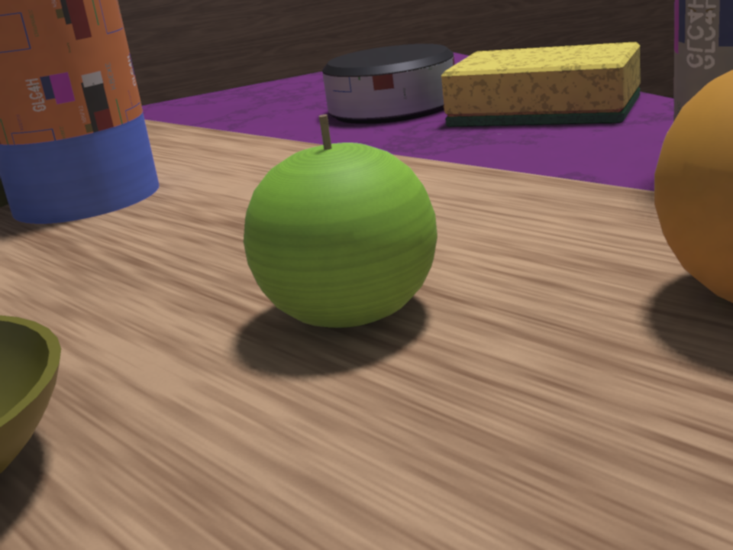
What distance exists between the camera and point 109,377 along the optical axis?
0.262m

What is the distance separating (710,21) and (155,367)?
0.239 m

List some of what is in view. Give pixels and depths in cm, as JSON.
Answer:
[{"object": "can", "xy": [387, 83], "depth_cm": 51.8}]

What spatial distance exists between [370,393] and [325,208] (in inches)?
2.08

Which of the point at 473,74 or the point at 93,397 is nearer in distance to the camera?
the point at 93,397

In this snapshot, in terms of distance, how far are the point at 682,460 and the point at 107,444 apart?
5.63 inches

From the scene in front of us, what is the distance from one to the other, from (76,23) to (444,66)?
8.92 inches

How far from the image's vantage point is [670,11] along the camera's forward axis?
3687 mm

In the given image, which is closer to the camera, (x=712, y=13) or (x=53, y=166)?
(x=712, y=13)

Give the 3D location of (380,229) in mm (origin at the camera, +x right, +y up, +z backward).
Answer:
(4, 13, -243)

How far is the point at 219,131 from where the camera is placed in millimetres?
571

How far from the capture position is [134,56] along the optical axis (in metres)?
2.959

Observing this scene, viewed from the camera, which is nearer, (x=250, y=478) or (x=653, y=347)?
(x=250, y=478)

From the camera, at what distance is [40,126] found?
40.3 centimetres

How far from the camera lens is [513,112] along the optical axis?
1.581 feet

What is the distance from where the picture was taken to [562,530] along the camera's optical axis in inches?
6.87

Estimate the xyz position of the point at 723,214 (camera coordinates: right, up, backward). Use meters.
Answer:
(0.090, 0.015, -0.219)

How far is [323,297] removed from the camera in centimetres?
24.8
